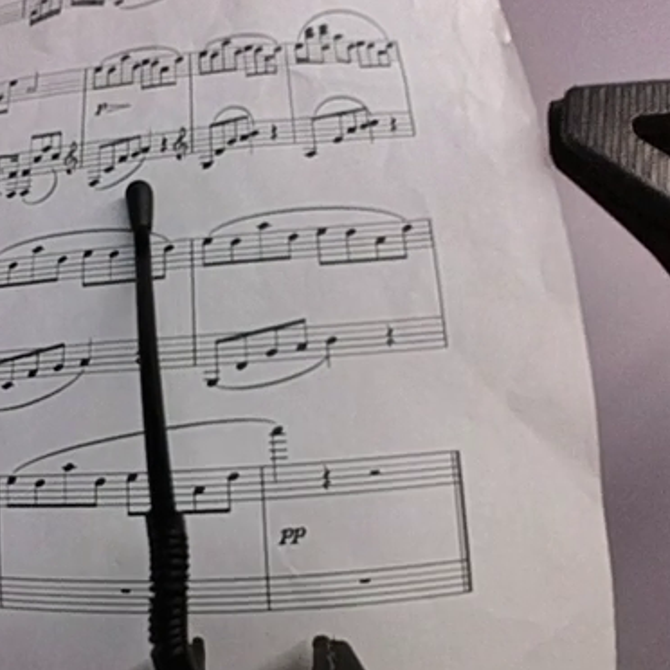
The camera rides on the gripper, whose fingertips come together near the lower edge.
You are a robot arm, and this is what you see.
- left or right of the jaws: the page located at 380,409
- Right.
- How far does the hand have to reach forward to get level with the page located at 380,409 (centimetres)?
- The page located at 380,409 is 4.0 centimetres ahead.
